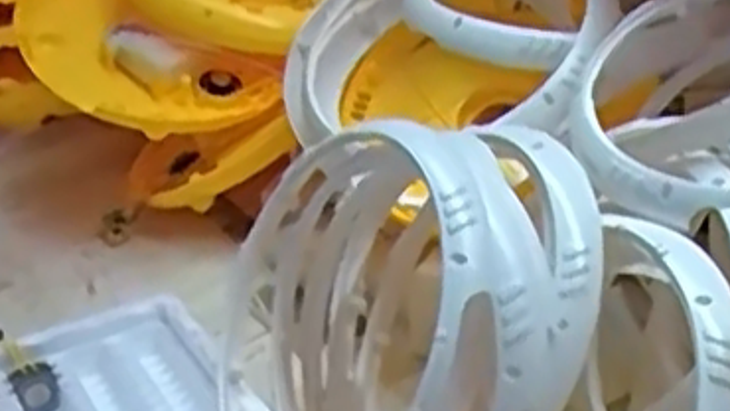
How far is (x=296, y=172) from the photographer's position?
56.7 cm

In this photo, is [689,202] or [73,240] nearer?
[689,202]

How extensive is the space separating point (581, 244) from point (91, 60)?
0.434 metres

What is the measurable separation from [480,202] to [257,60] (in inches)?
14.83

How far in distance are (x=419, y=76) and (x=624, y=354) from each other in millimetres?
244

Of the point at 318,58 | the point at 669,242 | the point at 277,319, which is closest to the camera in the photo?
the point at 669,242

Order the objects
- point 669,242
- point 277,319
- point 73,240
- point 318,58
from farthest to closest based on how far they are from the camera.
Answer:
point 73,240 > point 318,58 > point 277,319 > point 669,242

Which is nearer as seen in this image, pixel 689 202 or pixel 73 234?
pixel 689 202

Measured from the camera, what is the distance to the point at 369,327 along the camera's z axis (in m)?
0.633

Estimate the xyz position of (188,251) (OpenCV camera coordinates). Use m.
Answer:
(-0.119, 0.032, 0.789)

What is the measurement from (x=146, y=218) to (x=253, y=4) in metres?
0.158

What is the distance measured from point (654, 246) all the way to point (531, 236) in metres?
0.049

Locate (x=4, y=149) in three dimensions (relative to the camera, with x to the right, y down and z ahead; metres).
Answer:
(-0.265, -0.041, 0.875)

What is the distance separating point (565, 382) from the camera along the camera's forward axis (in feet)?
1.495

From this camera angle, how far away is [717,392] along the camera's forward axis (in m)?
0.411

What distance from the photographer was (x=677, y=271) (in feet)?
1.465

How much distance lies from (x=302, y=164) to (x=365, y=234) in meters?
0.072

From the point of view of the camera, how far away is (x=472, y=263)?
0.447 meters

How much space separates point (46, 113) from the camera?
0.923 m

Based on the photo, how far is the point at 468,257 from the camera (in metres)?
0.446

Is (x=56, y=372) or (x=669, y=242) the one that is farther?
(x=56, y=372)

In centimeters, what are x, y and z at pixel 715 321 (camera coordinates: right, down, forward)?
(13.0, 4.3, 42.9)

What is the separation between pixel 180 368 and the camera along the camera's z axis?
0.666m
